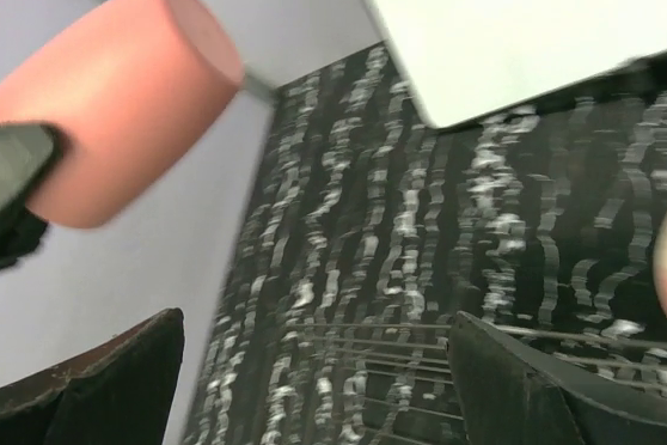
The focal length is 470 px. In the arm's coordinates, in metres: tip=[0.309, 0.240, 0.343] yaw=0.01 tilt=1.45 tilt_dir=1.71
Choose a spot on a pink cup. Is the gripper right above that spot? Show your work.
Pink cup: at (138, 78)
Spot straight below the gripper: (642, 437)
Gap right in the picture ≈ -0.033 m
Gap up in the picture ≈ 0.095 m
Picture right, in the arm's axes = (cos(yaw), sin(yaw)) = (cos(0.01), sin(0.01)) = (1.000, 0.010)
Picture up, in the arm's axes = (-sin(yaw), cos(yaw)) = (-0.010, 1.000)
Move = gap right · picture right + gap up · picture up = -0.033 · (1.000, 0.010) + 0.095 · (-0.010, 1.000) = (-0.034, 0.095) m
New position = tip + move = (0.309, 0.240) + (-0.034, 0.095) = (0.275, 0.335) m
Distance to move = √((-0.034)² + 0.095²) = 0.101 m
Lined up (within 0.02 m)? 0.101 ≥ 0.02, so no
